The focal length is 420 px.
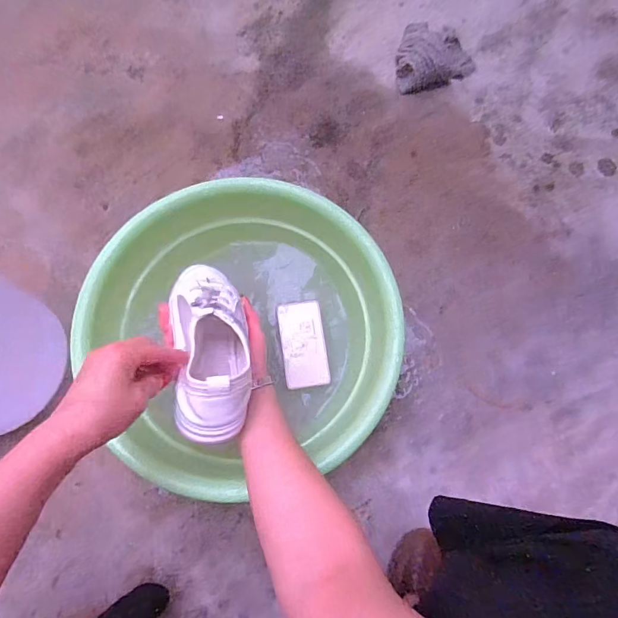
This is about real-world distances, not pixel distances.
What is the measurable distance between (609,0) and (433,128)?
47.4cm

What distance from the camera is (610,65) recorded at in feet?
2.488

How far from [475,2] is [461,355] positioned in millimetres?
681

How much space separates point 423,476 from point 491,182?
483 millimetres

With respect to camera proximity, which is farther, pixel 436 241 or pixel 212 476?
pixel 436 241

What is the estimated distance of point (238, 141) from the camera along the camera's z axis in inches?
27.95

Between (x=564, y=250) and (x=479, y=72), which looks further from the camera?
(x=479, y=72)

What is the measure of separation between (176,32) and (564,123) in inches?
28.09

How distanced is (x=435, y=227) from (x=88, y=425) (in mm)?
567

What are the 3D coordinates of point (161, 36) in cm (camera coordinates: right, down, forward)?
(-27.0, -49.8, 75.9)

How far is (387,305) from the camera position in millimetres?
494

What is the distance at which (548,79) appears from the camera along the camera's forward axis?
0.752 metres

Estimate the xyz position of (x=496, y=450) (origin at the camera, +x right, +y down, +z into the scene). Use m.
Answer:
(0.261, 0.197, 0.578)

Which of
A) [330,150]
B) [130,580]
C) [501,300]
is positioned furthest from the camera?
[330,150]

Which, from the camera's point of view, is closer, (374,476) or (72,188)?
(374,476)

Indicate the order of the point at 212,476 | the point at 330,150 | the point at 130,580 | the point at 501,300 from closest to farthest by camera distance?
the point at 212,476, the point at 130,580, the point at 501,300, the point at 330,150

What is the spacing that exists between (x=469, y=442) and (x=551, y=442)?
0.117 meters

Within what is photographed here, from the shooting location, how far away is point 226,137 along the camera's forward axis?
709mm

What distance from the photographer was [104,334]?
1.643 ft

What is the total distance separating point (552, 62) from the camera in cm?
76.7

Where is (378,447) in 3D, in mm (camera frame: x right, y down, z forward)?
(96, 191, 572)

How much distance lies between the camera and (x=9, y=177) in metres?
0.686

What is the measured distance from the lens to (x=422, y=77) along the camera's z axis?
0.710 meters
